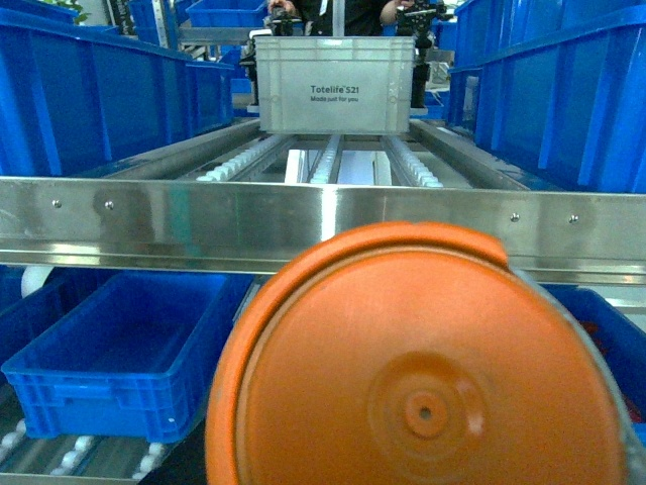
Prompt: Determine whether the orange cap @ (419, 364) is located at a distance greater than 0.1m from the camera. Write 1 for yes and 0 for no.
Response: 0

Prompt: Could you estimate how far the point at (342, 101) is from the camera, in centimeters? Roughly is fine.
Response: 100cm

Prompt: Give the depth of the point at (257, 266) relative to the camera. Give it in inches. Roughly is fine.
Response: 17in

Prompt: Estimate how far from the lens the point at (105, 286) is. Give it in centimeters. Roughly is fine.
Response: 103cm

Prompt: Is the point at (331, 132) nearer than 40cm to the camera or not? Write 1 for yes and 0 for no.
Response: 0

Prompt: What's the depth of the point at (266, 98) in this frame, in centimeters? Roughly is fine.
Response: 100cm

